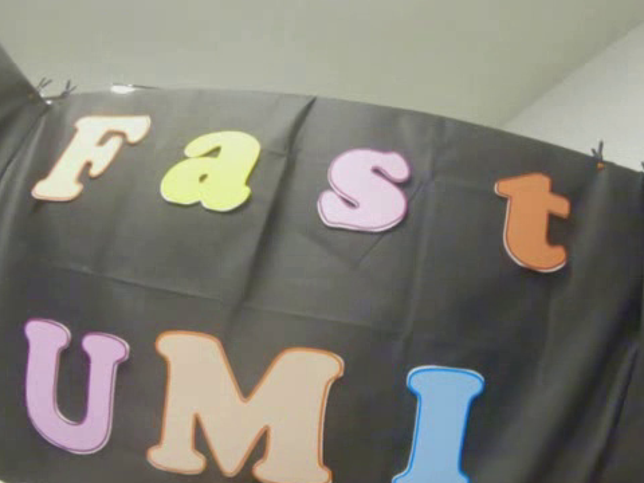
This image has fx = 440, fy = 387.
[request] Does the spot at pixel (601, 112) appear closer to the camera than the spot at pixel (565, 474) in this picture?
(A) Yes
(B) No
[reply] (B) No
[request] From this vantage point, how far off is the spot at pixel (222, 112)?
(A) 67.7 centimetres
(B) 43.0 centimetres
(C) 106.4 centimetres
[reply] (C) 106.4 centimetres
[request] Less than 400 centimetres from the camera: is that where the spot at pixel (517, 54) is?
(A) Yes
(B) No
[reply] (A) Yes
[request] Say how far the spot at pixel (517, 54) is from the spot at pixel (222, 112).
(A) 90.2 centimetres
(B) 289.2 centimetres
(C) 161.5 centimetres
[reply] (C) 161.5 centimetres
